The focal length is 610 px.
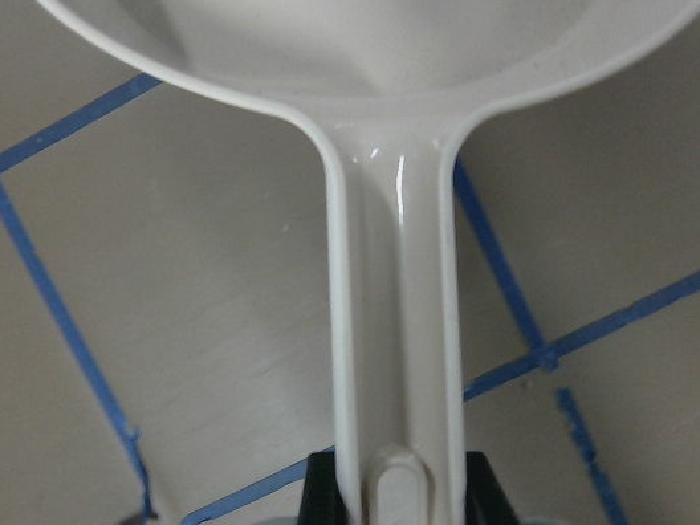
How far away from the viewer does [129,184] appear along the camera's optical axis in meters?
0.337

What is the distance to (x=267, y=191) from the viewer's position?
13.23 inches

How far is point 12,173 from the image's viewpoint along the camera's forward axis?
33.9cm

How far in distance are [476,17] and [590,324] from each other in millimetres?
200

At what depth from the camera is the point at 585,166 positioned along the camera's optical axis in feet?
1.095

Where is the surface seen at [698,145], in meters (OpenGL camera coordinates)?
(0.187, 0.063, -0.331)

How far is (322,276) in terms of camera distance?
33.9 cm

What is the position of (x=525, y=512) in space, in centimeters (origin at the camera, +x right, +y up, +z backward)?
(10.1, -14.3, -35.1)

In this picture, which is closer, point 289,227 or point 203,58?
point 203,58

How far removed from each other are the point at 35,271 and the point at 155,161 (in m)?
0.092

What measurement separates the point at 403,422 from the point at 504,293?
0.690 ft

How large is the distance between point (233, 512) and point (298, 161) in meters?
0.204

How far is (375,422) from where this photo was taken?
0.142 meters

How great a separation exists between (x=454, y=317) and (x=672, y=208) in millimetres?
248

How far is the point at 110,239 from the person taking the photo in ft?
1.116

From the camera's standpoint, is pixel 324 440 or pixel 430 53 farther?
pixel 324 440

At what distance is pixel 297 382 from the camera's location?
1.133 ft

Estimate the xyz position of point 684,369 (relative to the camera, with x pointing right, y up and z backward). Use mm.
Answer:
(187, -60, -342)

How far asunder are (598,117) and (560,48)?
153mm

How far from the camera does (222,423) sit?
34.8cm
